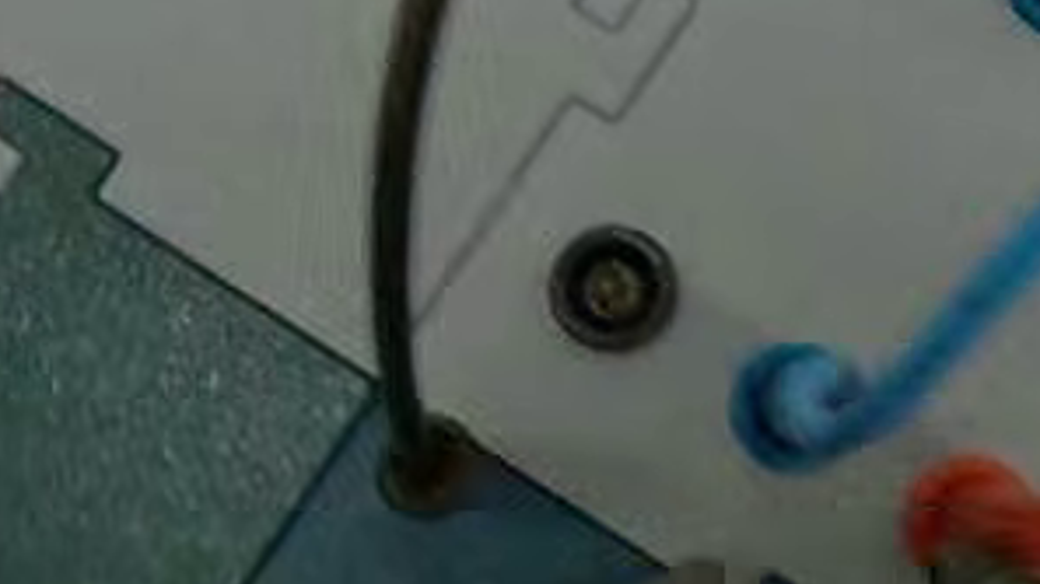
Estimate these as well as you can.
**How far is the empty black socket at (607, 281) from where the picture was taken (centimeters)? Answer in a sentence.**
The empty black socket at (607, 281) lies at roughly 15.9 centimeters from the camera.

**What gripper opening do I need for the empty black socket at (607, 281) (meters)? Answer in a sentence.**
For the empty black socket at (607, 281), the width is 0.013 meters.

